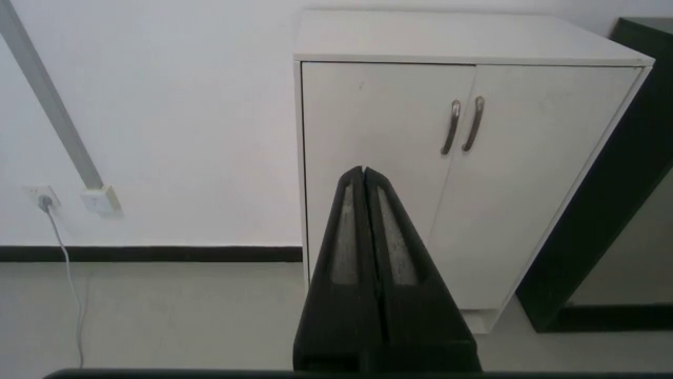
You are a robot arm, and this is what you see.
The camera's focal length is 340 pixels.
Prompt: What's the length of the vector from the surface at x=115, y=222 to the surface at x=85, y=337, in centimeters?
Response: 31.7

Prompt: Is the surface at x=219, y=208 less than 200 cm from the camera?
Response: Yes

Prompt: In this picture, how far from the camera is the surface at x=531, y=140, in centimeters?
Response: 55.0

